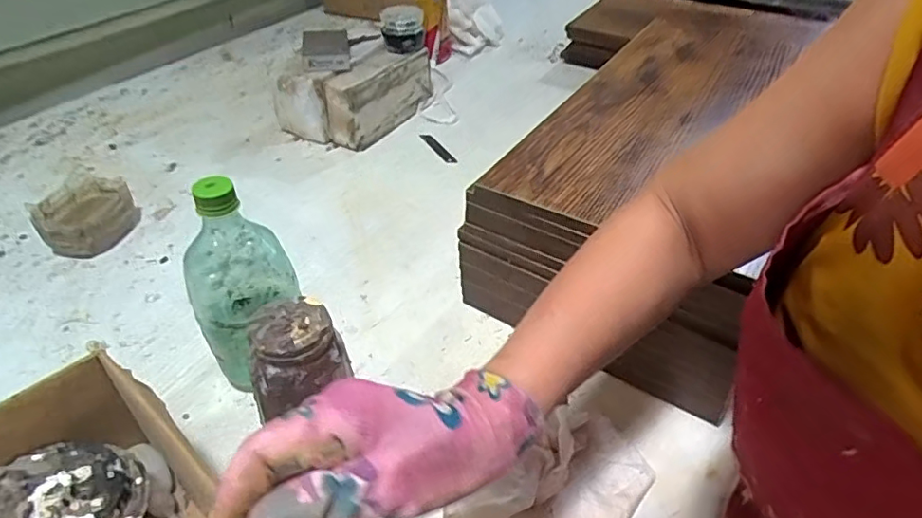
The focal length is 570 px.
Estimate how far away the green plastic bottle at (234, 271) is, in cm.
49.2
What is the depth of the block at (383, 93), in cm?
91.4
